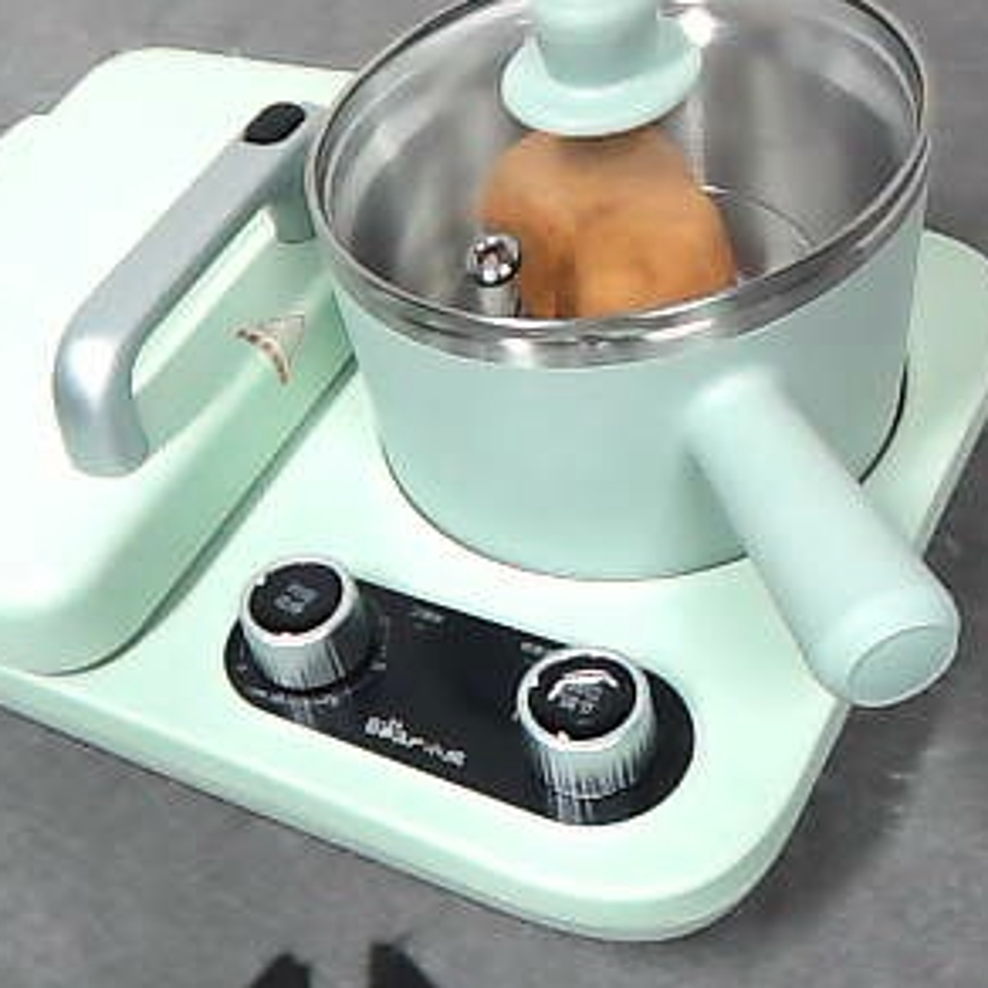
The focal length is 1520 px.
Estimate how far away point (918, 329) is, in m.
0.446
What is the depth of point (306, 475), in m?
0.469
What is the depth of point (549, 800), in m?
0.377
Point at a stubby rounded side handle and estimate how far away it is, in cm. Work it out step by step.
Location: (871, 624)
Endpoints: (764, 581), (864, 500)
Apparent size = √((864 − 764)² + (581 − 500)²) = 129 px
Real size ≈ 2.7 cm
Depth = focal length × real size ÷ apparent size = 1520 × 2.7 ÷ 129 = 31.8 cm
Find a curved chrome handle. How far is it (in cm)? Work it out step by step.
Location: (255, 177)
Endpoints: (65, 446), (315, 108)
Apparent size = √((315 − 65)² + (446 − 108)²) = 420 px
Real size ≈ 13.0 cm
Depth = focal length × real size ÷ apparent size = 1520 × 13.0 ÷ 420 = 47.0 cm
